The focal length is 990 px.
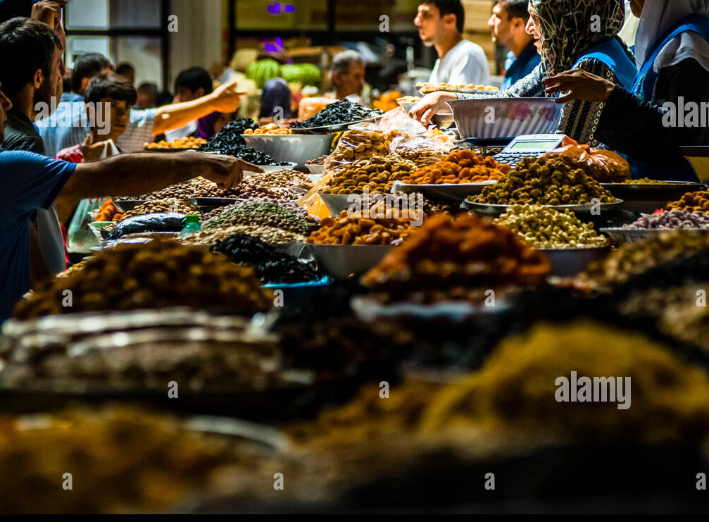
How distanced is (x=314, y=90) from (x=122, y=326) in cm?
871

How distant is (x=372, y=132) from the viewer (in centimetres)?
347

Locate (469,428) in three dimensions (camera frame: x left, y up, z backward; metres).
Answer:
(-0.12, -0.17, -1.00)

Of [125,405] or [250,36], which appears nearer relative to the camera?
[125,405]

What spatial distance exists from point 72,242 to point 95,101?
97 centimetres

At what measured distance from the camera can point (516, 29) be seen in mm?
5495

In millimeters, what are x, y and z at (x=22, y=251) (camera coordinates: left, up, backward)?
(898, 27, -2693)

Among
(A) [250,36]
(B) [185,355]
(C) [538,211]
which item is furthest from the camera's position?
(A) [250,36]

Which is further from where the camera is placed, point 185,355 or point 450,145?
point 450,145

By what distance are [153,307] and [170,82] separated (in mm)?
11458

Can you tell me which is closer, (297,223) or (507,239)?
(507,239)

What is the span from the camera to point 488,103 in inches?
121

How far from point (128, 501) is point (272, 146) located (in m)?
3.29

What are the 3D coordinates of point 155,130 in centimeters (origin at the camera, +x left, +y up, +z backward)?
(115, 76, -573)

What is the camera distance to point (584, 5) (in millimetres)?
3483

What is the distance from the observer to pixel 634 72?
355 cm

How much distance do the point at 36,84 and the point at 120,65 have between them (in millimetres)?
6458

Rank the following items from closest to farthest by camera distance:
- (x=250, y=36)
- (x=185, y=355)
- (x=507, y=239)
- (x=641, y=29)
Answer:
(x=185, y=355), (x=507, y=239), (x=641, y=29), (x=250, y=36)

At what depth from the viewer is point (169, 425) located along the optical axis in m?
1.10

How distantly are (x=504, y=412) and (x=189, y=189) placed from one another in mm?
2847

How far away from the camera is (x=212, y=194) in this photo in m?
3.49

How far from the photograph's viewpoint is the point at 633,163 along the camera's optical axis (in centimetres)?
309

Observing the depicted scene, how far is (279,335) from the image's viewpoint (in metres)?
1.31
